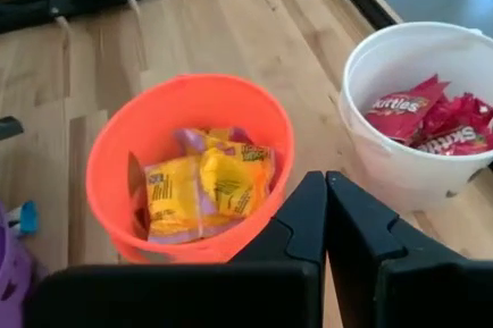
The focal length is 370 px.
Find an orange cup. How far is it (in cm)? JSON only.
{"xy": [199, 100], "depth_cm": 31.4}
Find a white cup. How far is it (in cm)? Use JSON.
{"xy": [414, 50], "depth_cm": 34.4}
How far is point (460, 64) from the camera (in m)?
0.337
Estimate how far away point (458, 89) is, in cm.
34.4
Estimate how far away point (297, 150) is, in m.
0.393
